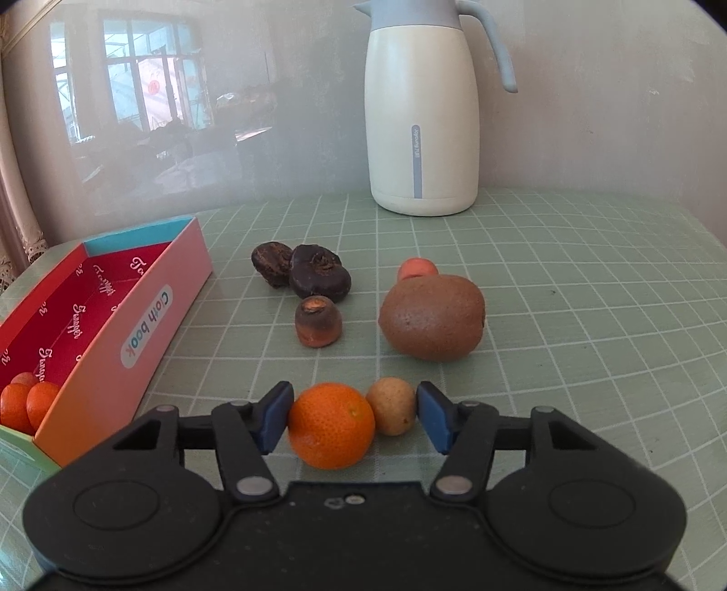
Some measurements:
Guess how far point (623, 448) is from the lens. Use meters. Close to 0.125 m.
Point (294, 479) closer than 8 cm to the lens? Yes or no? No
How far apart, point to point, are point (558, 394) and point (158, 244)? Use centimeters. Roughly 35.3 cm.
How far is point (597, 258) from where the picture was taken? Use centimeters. Approximately 26.7 cm.
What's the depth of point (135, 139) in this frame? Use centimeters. I'd estimate 42.3 cm.
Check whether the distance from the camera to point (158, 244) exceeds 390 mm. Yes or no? No
